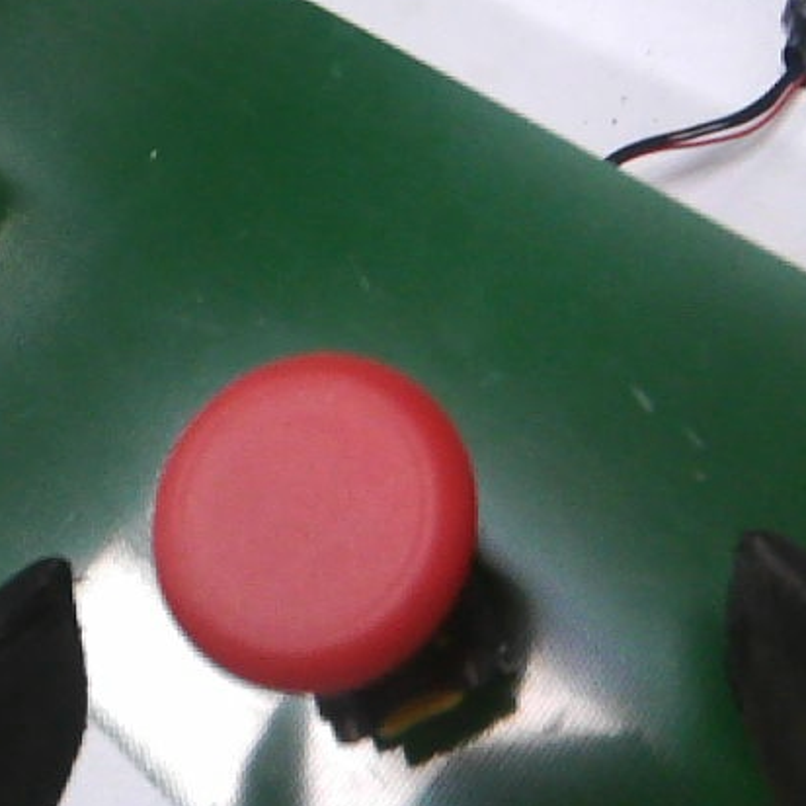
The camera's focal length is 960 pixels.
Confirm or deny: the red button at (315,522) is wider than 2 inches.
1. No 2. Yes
1
